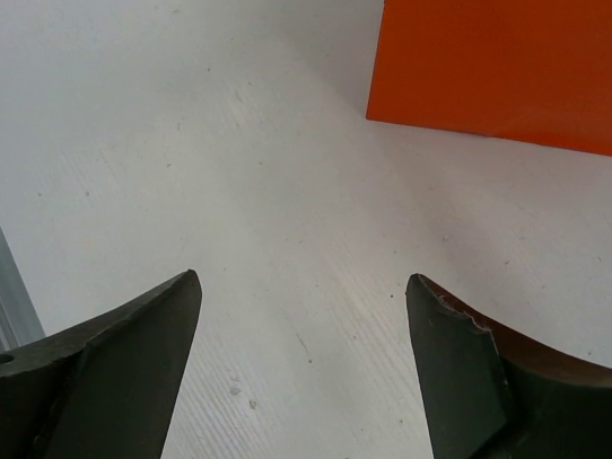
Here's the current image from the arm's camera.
Is pixel (x=593, y=61) nearer the camera than pixel (x=444, y=264), or is it the reverse?
[1] pixel (x=593, y=61)
[2] pixel (x=444, y=264)
1
Tell me how far into the scene pixel (x=117, y=196) sits, measured from the camera.
[1] 0.243 meters
[2] 0.345 meters
2
Give an estimate of the distance between pixel (x=73, y=214) and pixel (x=117, y=196).
[1] 0.024 meters
[2] 0.036 meters
2
